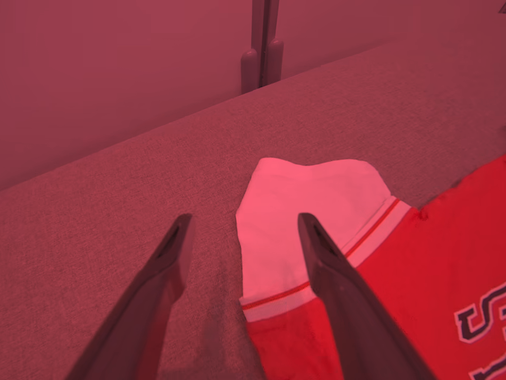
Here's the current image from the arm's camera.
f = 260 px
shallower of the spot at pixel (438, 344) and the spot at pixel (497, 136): spot at pixel (438, 344)
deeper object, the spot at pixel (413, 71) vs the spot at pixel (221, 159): spot at pixel (413, 71)
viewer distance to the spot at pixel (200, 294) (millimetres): 195
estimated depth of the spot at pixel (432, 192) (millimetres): 246
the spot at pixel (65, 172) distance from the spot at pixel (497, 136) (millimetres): 478
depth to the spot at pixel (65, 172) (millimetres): 260
